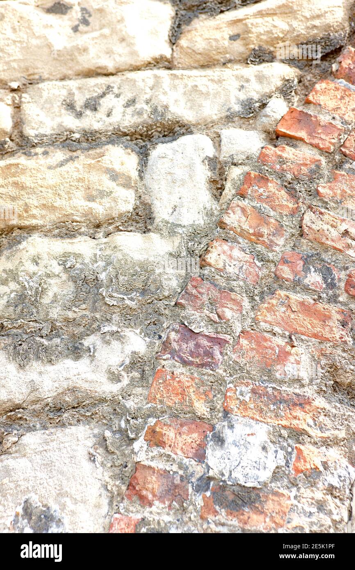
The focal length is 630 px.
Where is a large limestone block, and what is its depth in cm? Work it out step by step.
Position in the image: (149, 101)
Edges: (23, 115), (294, 80)
Size in pixels = √((294 − 23)² + (115 − 80)²) = 273 px
Real size ≈ 57.5 cm
Depth = focal length × real size ÷ size in pixels = 630 × 57.5 ÷ 273 = 132.7 cm
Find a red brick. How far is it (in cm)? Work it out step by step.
Position in the image: (277, 407)
Edges: (226, 394), (333, 432)
Size in pixels = √((333 − 226)² + (432 − 394)²) = 114 px
Real size ≈ 19.4 cm
Depth = focal length × real size ÷ size in pixels = 630 × 19.4 ÷ 114 = 107.2 cm
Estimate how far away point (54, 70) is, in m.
1.350
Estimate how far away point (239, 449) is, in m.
1.028
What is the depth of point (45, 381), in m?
1.121
